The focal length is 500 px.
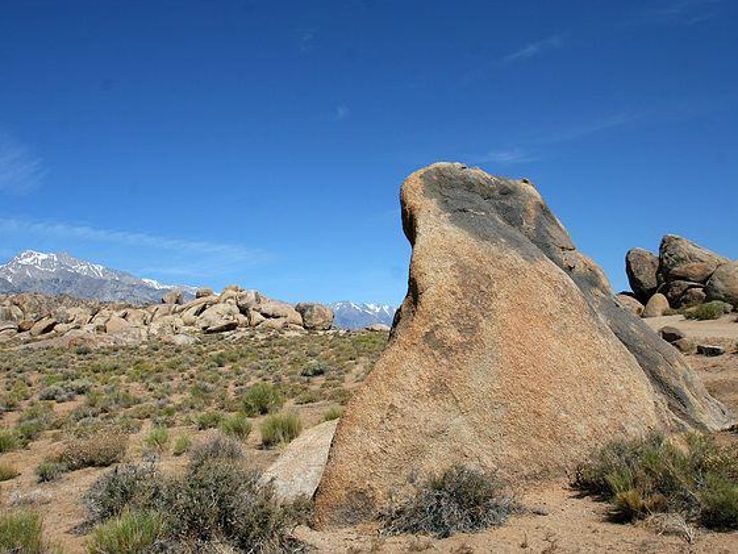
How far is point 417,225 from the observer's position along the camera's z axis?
6231 mm

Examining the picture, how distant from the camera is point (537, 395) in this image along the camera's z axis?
5.10 meters

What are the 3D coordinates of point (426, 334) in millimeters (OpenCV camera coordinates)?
(581, 586, 5104)

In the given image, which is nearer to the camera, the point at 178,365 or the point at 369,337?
the point at 178,365

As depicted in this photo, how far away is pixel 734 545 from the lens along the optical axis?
357cm

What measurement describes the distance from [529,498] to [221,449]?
4.57 meters

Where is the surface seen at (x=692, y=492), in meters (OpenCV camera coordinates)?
(2.57, 1.71, 4.09)

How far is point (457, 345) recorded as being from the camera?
200 inches

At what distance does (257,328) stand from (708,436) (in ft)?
138

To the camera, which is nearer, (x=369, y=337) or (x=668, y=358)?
(x=668, y=358)

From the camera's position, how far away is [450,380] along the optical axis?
16.1ft

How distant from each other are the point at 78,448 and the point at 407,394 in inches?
274

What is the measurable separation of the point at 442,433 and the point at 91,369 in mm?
26920

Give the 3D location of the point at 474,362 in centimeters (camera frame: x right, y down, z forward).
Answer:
(104, 85, 504)

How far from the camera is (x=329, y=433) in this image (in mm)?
7185

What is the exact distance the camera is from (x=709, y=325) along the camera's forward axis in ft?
76.6

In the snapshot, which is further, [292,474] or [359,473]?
[292,474]

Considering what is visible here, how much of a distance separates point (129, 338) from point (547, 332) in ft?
131

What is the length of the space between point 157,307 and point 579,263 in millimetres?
53535

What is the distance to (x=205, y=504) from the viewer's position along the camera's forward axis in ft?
13.1

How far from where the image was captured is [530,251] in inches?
245

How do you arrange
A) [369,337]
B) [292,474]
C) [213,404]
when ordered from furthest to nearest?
[369,337] → [213,404] → [292,474]

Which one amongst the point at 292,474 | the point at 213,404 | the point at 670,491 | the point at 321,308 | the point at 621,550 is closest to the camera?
the point at 621,550
